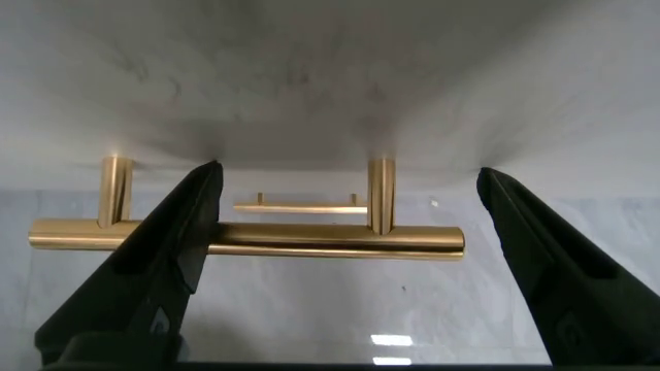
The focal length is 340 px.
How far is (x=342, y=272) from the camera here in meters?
0.562

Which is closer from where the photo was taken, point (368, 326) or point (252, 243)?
point (252, 243)

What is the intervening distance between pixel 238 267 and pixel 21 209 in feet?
1.120

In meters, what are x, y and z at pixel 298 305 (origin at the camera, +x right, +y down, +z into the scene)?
(-0.050, 0.203, 0.564)

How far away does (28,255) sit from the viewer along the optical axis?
0.518 m

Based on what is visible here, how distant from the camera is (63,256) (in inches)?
19.96

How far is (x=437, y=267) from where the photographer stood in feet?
1.824

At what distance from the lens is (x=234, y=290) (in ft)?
1.860

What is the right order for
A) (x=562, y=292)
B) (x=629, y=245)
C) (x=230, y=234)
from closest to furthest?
(x=562, y=292) → (x=230, y=234) → (x=629, y=245)

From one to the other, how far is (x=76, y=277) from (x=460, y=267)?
600mm

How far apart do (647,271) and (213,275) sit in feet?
2.116

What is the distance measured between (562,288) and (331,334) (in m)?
0.532

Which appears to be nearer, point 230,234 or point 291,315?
point 230,234

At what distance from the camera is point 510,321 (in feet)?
1.784

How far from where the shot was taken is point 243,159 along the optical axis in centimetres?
13.6

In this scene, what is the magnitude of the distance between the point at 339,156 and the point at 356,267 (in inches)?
17.90

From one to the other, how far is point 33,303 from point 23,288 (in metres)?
0.029

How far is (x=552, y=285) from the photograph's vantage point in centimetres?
8.5

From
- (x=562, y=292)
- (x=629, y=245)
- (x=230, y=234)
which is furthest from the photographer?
(x=629, y=245)

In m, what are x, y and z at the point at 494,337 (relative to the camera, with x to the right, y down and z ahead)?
(0.271, 0.250, 0.543)

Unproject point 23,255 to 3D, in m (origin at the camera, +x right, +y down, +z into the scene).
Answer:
(-0.476, 0.110, 0.520)

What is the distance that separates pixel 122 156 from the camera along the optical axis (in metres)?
0.133

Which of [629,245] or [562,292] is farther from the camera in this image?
[629,245]
